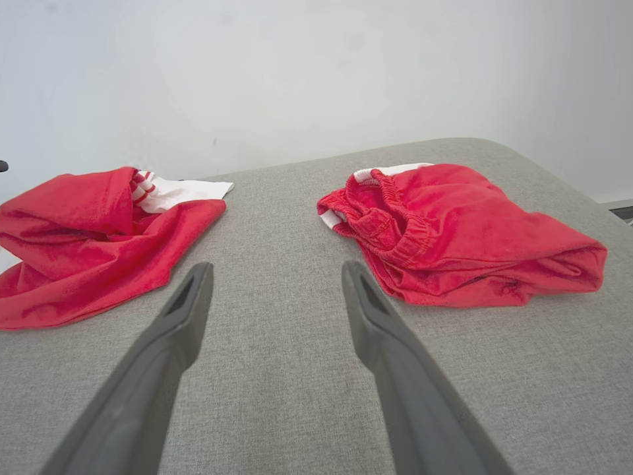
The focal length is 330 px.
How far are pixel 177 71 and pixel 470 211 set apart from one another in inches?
19.39

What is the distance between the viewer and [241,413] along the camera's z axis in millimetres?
189

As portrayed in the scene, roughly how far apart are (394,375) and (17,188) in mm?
779

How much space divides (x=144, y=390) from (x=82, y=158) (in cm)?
65.3

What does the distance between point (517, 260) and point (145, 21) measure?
1.854 ft

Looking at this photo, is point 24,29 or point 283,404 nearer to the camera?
point 283,404

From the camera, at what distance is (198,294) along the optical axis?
88 millimetres

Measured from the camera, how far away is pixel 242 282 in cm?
26.1

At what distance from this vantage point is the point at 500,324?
0.227 m

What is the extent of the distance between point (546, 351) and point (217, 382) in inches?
8.29

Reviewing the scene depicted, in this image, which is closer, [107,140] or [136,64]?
[136,64]

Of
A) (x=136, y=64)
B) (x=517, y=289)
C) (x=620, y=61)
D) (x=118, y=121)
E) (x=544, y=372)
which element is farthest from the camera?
(x=620, y=61)

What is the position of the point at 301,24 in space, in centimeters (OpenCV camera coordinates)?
(-2.4, -33.0, 49.2)

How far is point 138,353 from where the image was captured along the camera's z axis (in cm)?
6.8

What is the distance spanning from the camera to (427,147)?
0.472m

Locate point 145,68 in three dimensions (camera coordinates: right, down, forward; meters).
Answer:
(-0.274, -0.272, 0.488)

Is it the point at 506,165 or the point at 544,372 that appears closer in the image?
the point at 544,372

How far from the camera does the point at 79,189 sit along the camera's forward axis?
0.265 m

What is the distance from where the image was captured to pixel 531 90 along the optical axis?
2.023ft

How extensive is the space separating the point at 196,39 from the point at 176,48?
0.114 feet

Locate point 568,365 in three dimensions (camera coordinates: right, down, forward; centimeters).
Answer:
(15.5, 7.9, 20.7)

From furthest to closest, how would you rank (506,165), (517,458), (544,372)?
(506,165)
(544,372)
(517,458)

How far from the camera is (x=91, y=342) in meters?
0.223
